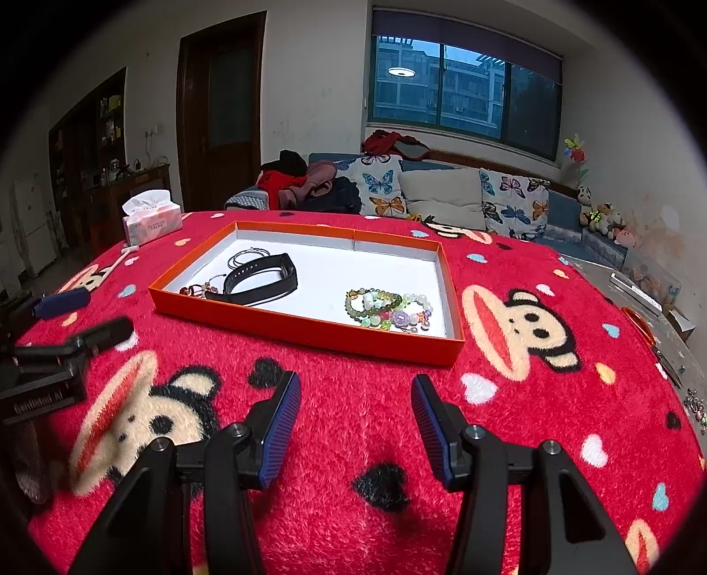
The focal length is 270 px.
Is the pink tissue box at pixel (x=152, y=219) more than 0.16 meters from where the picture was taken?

yes

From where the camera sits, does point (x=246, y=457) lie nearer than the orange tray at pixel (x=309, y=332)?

yes

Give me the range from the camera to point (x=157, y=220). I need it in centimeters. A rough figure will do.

40 centimeters from the camera.

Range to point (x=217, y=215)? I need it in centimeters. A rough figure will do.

Close to 53 centimeters.

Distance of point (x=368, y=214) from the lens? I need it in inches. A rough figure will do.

It's about 61 inches away.

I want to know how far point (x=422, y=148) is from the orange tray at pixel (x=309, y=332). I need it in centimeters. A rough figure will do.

Straight line: 202 centimeters.

